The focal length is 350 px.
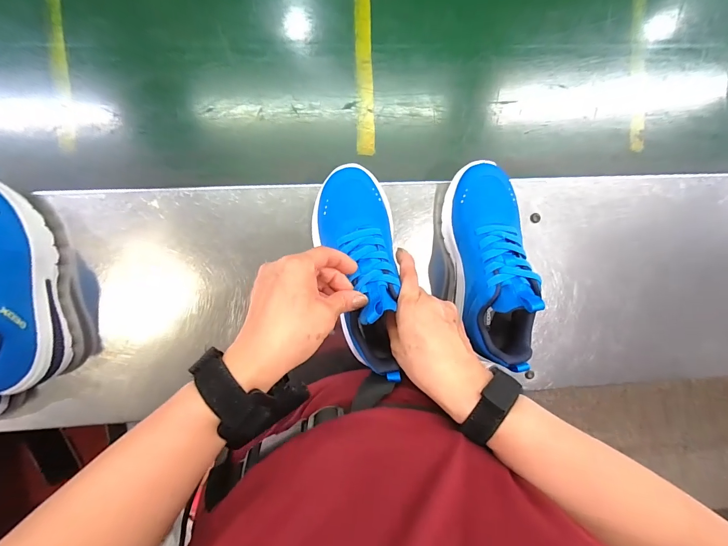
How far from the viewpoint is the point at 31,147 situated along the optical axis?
0.392 metres

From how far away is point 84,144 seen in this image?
41.0cm

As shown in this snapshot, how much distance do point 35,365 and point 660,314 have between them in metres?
0.724

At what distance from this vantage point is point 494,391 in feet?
0.866

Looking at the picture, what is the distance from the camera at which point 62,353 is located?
1.234ft

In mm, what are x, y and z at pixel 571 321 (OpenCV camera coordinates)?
(264, 62, 441)

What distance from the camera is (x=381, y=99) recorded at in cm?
42.4

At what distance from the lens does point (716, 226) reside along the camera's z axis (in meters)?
0.455

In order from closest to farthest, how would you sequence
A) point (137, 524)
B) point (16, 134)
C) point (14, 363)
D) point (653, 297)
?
1. point (137, 524)
2. point (14, 363)
3. point (16, 134)
4. point (653, 297)

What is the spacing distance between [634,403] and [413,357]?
139.5 cm

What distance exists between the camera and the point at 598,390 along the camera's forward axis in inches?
49.13

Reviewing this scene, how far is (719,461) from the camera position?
1319 millimetres

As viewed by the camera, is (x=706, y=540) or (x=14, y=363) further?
(x=14, y=363)

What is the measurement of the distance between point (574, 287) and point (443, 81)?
0.304 metres

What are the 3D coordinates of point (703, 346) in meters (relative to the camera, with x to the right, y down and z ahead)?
(0.454, 0.099, 0.465)

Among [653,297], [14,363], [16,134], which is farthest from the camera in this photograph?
[653,297]

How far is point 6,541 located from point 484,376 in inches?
12.26

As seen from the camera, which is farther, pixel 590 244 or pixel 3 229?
pixel 590 244

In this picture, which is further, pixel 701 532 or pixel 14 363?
pixel 14 363

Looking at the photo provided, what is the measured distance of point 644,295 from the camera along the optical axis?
445 millimetres

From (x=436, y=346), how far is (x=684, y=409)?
1.530 m

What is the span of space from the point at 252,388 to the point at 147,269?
258 millimetres

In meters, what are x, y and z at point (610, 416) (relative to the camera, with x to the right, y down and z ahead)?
(0.901, 0.524, 1.267)
